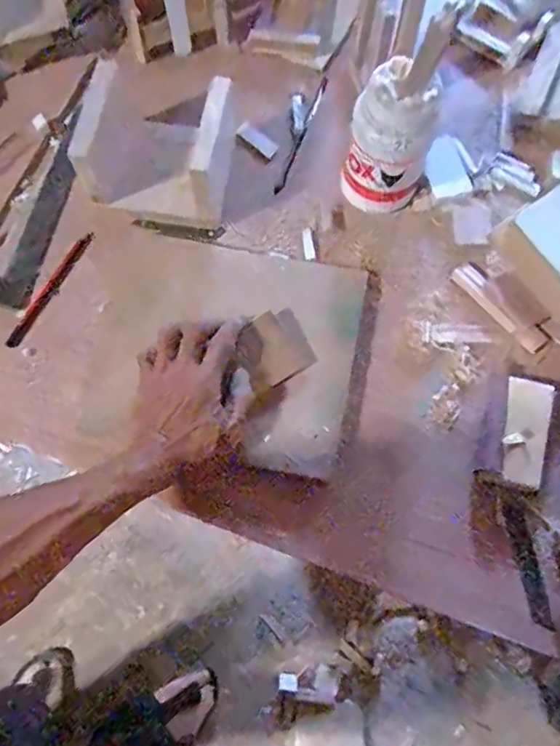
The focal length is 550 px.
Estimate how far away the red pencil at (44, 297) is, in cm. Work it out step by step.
Edges: (92, 233), (7, 347)
Physical size across the view ≈ 14.0 cm
Size in the image = √((92 − 7)² + (347 − 233)²) = 142 px
Depth = focal length × physical size / size in the image = 550 × 14.0 / 142 = 54.2 cm
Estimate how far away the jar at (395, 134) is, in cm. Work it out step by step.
Edges: (404, 56), (374, 213)
Physical size across the view ≈ 15.2 cm
Size in the image = √((404 − 374)² + (213 − 56)²) = 160 px
Depth = focal length × physical size / size in the image = 550 × 15.2 / 160 = 52.2 cm
